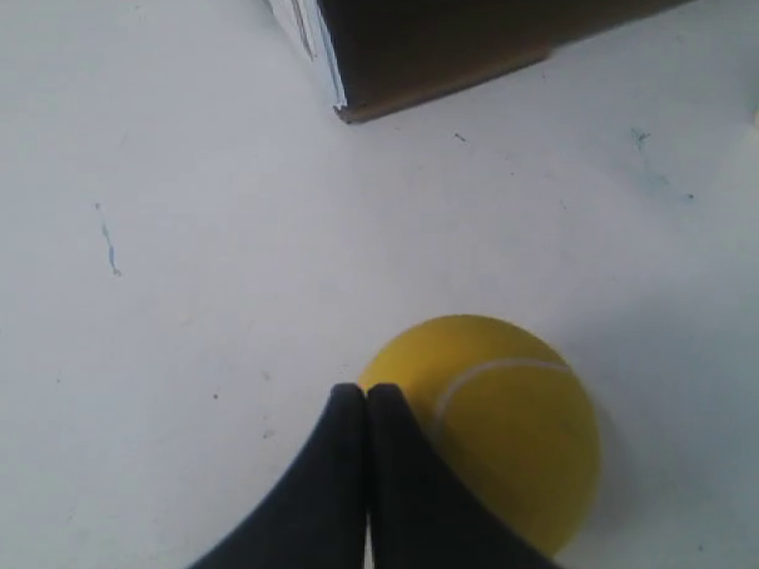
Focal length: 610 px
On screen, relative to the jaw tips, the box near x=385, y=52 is higher.
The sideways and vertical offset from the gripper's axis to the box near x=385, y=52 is 1.1 cm to the right and 6.4 cm up.
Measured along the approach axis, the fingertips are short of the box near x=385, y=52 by 18.3 cm.
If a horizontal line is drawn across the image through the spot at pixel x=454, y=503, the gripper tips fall above it.
